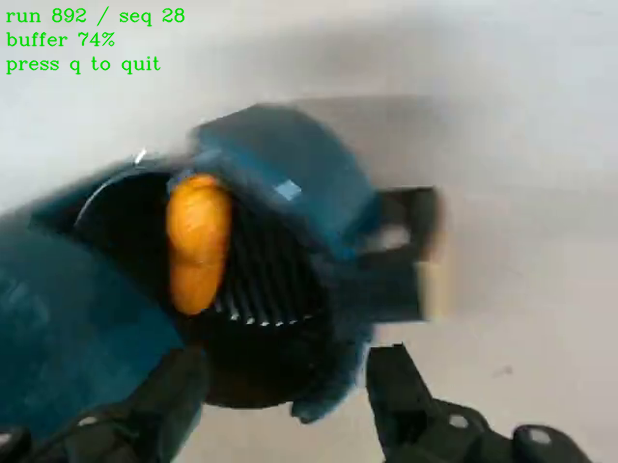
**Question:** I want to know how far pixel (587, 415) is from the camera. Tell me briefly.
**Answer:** Pixel (587, 415) lies at roughly 0.34 m from the camera.

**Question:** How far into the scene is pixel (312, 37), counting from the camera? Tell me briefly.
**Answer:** The range from the camera to pixel (312, 37) is 0.26 m.

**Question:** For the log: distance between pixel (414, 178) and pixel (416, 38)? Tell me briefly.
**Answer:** The 3D distance between pixel (414, 178) and pixel (416, 38) comes to 0.10 m.

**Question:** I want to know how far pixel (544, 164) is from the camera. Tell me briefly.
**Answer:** In camera coordinates, pixel (544, 164) has a depth of 0.25 m.

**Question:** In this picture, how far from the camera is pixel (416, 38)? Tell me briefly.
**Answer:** Along the camera's viewing axis, pixel (416, 38) is 0.24 m out.

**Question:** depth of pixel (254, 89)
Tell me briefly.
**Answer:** Relative to the camera, pixel (254, 89) sits at a depth of 0.29 m.

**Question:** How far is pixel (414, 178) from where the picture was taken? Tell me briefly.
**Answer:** The distance from the camera to pixel (414, 178) is 0.28 m.

